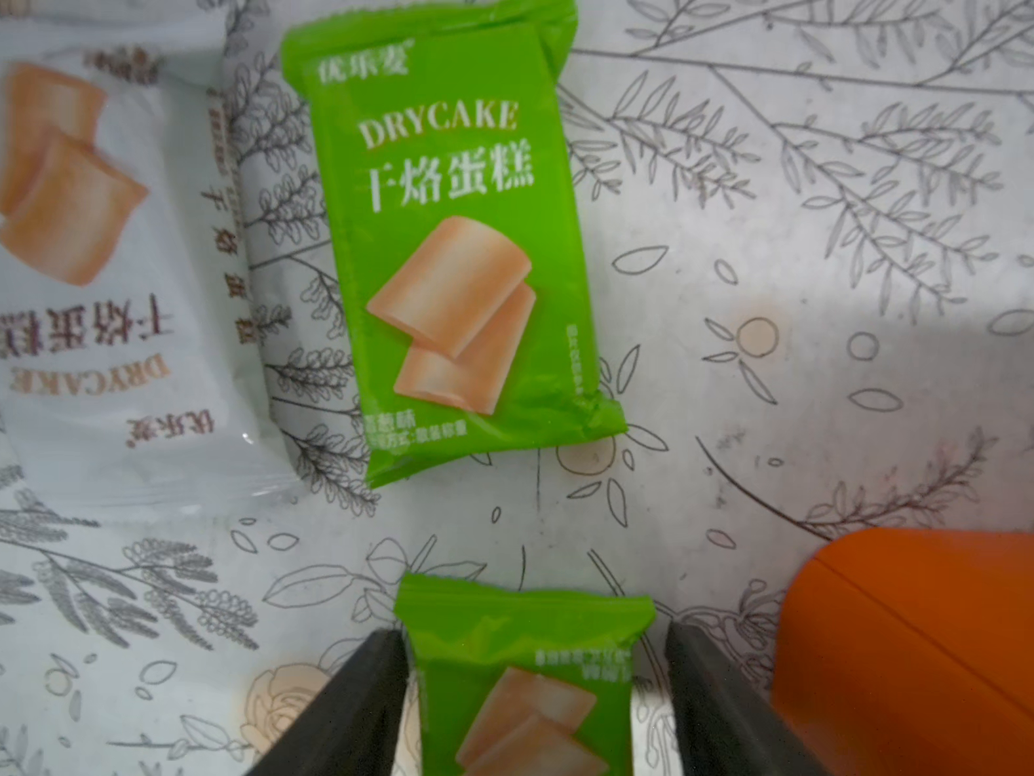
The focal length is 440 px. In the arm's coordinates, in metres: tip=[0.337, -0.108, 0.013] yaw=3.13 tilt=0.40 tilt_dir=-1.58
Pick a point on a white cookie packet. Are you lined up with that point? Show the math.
White cookie packet: at (81, 126)
Going straight down, the gripper lands at: (527, 645)
Error right in the image: about -0.073 m
Error up in the image: about 0.093 m
Image right, in the arm's axes = (cos(yaw), sin(yaw)) = (cos(3.13), sin(3.13)) = (-1.000, 0.012)
Image up, in the arm's axes = (-sin(yaw), cos(yaw)) = (-0.012, -1.000)
Move = error right * image right + error up * image up = -0.073 * (-1.000, 0.012) + 0.093 * (-0.012, -1.000) = (0.072, -0.094) m
Target = tip + move = (0.337, -0.108) + (0.072, -0.094) = (0.409, -0.202) m
Length of the move = sqrt(0.072^2 + (-0.094)^2) = 0.118 m
Lined up (within 0.02 m)? 0.118 >= 0.02, so no
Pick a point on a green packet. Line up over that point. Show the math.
Green packet: at (426, 86)
Going straight down, the gripper lands at: (527, 645)
Error right in the image: about -0.017 m
Error up in the image: about 0.101 m
Image right, in the arm's axes = (cos(yaw), sin(yaw)) = (cos(3.13), sin(3.13)) = (-1.000, 0.012)
Image up, in the arm's axes = (-sin(yaw), cos(yaw)) = (-0.012, -1.000)
Move = error right * image right + error up * image up = -0.017 * (-1.000, 0.012) + 0.101 * (-0.012, -1.000) = (0.016, -0.101) m
Target = tip + move = (0.337, -0.108) + (0.016, -0.101) = (0.353, -0.209) m
Length of the move = sqrt(0.016^2 + (-0.101)^2) = 0.102 m
Lined up before the move (within 0.02 m)? 0.102 >= 0.02, so no
